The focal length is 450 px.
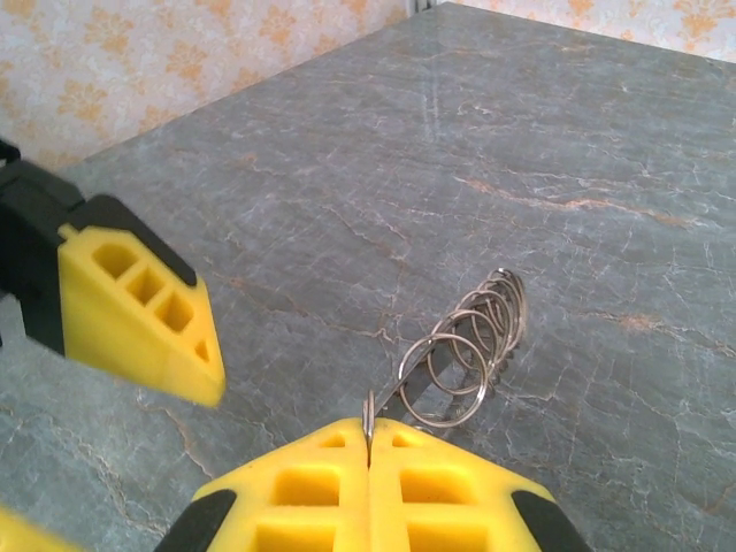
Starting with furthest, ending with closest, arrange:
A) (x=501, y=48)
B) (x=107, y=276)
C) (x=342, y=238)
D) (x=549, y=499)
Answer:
(x=501, y=48) → (x=342, y=238) → (x=107, y=276) → (x=549, y=499)

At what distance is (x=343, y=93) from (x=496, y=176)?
0.248 m

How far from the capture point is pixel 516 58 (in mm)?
528

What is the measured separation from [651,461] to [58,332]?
255 millimetres

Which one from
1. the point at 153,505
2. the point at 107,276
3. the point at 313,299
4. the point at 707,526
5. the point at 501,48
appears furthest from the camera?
the point at 501,48

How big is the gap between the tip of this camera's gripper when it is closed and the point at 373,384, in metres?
0.172

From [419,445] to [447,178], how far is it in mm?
333

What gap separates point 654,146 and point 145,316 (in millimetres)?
405

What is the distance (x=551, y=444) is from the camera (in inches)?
8.80

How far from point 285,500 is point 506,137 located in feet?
1.328

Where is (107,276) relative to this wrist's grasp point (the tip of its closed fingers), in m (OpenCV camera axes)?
(-0.076, -0.034, 0.035)

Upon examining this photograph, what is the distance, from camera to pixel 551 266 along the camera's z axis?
30.2 centimetres

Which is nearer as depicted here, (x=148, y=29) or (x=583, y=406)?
(x=583, y=406)

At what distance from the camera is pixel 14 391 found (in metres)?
0.301

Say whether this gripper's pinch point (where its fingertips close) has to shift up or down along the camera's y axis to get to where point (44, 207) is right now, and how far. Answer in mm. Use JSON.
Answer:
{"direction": "up", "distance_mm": 53}

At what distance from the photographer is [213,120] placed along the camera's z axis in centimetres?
54.2

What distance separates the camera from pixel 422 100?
0.492 meters

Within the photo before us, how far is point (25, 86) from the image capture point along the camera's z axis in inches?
20.56

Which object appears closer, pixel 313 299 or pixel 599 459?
pixel 599 459

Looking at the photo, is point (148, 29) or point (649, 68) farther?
point (148, 29)

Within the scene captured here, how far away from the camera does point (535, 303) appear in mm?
284

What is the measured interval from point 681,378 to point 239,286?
28.6cm

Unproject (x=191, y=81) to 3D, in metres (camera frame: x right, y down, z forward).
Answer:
(-0.253, -0.267, 0.624)

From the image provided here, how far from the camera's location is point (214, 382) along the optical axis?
0.137 m

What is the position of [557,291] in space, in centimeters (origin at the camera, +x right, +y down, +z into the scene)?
(11.8, 1.2, 28.7)

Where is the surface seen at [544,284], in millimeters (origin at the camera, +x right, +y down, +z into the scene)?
(112, 8, 292)

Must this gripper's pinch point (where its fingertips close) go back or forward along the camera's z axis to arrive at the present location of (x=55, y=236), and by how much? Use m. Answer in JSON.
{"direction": "forward", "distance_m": 0.029}
